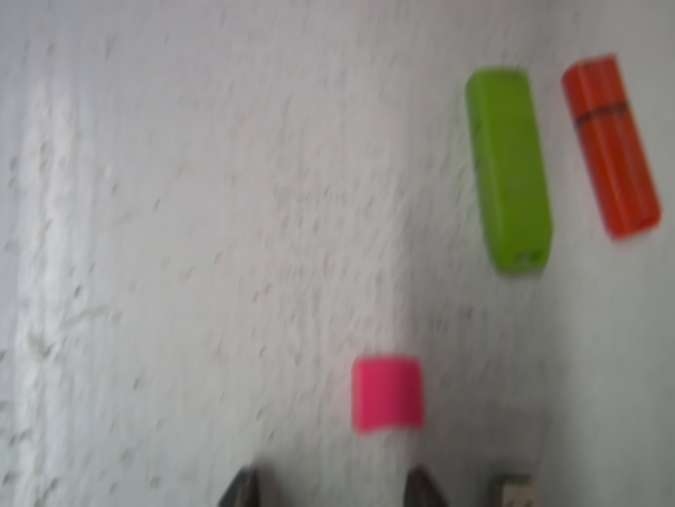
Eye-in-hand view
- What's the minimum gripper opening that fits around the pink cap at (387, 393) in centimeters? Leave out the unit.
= 1.9
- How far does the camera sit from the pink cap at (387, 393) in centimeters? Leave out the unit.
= 10.1
